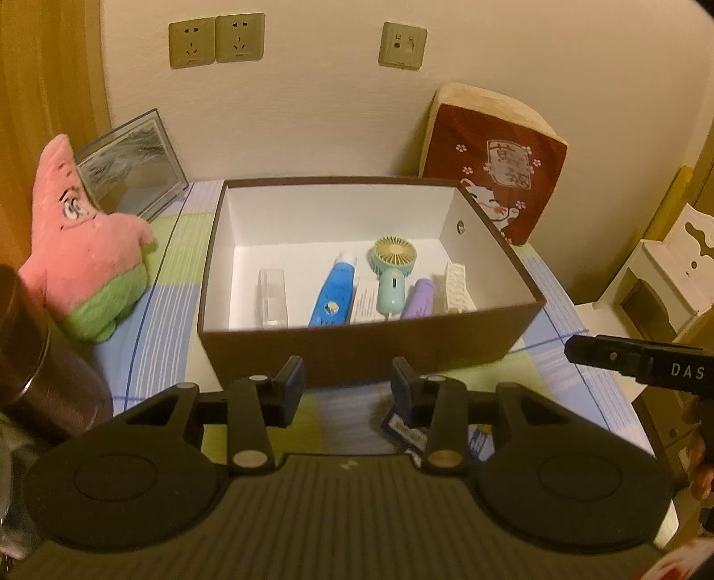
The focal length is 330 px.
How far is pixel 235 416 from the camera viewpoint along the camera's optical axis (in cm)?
7.7

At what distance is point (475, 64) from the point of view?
0.548 meters

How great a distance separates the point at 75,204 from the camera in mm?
297

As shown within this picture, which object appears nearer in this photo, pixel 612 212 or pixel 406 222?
pixel 406 222

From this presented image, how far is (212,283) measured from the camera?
0.312 metres

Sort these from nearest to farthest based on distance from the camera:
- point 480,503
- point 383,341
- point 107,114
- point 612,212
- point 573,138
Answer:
1. point 480,503
2. point 383,341
3. point 107,114
4. point 573,138
5. point 612,212

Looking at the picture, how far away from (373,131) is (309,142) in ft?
0.440

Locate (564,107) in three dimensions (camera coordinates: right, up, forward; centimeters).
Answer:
(55.9, 45.3, 63.8)

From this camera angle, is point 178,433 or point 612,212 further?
point 612,212

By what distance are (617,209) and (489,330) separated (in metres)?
1.143

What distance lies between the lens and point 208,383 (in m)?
0.338

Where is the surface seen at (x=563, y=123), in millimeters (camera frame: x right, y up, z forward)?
(569, 421, 672)

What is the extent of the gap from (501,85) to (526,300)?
535 millimetres

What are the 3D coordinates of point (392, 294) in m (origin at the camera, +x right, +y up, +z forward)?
(0.056, -0.014, 0.421)

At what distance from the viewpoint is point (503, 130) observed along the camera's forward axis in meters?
0.442

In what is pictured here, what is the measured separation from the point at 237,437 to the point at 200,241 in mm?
488

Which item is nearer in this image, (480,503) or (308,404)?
(480,503)

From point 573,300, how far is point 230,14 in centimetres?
166.3

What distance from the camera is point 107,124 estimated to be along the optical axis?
17.95 inches

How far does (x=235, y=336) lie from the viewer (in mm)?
251

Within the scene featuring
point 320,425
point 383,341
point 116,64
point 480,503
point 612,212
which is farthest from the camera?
point 612,212

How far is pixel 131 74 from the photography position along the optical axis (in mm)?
423

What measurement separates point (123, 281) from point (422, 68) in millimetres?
627
